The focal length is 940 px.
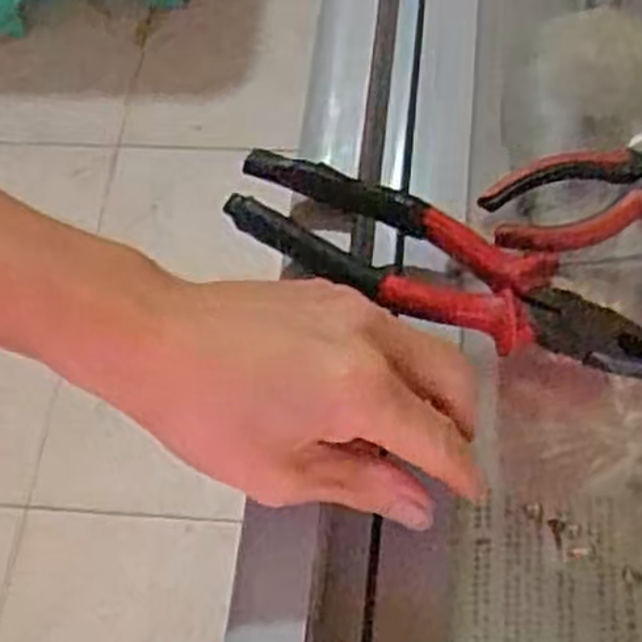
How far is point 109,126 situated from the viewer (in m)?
1.45

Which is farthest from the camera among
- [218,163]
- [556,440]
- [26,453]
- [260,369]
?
[218,163]

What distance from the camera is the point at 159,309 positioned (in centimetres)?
33.8

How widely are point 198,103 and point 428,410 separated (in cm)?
119.2

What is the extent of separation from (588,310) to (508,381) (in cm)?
16.4

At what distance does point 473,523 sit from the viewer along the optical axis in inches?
15.45

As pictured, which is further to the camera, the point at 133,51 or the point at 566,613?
the point at 133,51

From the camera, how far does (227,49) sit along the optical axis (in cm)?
163.4

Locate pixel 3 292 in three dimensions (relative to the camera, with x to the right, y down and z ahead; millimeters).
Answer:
(-107, -10, 324)

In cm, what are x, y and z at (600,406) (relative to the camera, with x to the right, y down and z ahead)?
(16.8, 5.1, 55.2)

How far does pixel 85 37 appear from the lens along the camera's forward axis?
1.63 meters

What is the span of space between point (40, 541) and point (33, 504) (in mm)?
50

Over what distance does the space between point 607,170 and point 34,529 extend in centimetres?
100.1

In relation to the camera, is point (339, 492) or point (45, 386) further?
point (45, 386)

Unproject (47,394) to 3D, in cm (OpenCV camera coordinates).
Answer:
(-36.4, 9.9, 127.5)

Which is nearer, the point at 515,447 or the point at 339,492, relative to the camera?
the point at 339,492

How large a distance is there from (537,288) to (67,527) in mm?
967

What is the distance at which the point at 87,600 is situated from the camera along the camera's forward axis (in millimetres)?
1191

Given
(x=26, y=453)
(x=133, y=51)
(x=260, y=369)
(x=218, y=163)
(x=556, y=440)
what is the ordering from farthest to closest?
(x=133, y=51) > (x=218, y=163) > (x=26, y=453) > (x=556, y=440) > (x=260, y=369)

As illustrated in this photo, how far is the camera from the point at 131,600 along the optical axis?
1184 millimetres

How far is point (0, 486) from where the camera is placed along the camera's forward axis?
4.139 feet

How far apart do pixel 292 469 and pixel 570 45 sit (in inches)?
18.23

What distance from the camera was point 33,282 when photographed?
1.068 ft
